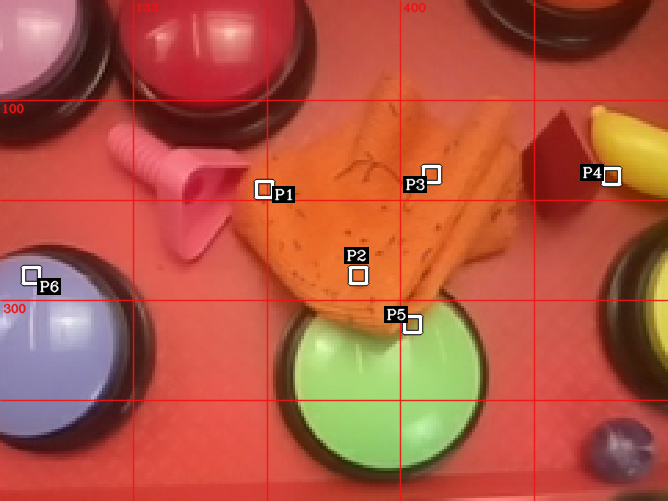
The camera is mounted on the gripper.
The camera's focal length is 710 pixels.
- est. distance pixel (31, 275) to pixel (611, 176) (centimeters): 24.6
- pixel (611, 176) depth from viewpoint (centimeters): 31.8
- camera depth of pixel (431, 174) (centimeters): 27.5
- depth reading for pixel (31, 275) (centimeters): 26.6
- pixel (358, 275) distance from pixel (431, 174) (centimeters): 5.0
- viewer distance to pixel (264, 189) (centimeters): 28.7
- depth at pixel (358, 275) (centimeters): 25.7
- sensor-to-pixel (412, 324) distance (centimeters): 26.5
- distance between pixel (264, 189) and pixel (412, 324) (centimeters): 8.0
